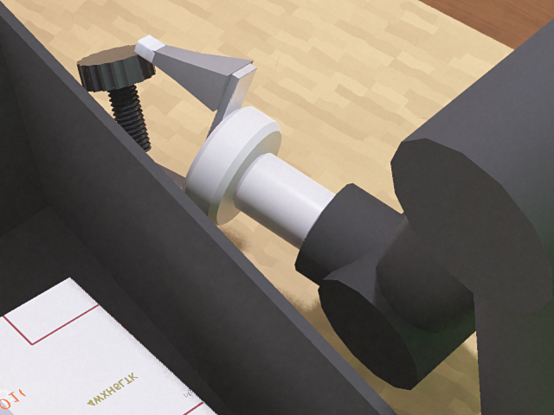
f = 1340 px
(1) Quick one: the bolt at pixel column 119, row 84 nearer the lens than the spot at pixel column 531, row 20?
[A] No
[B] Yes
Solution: [B]
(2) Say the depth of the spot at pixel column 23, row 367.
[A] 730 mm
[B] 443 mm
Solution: [A]
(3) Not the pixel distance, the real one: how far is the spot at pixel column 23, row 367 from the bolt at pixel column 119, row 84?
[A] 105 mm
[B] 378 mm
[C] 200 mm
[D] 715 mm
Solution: [C]
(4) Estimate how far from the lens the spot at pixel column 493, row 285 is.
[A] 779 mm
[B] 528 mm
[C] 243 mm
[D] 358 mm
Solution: [B]
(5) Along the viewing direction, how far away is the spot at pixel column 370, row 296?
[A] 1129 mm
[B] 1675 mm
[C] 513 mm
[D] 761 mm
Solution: [D]
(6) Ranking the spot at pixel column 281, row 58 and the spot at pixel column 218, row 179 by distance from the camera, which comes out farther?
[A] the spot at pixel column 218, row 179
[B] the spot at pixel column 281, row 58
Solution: [B]
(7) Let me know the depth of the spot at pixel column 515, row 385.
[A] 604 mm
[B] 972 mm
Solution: [A]
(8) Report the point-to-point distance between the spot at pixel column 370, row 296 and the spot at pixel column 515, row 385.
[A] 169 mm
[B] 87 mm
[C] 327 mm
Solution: [A]
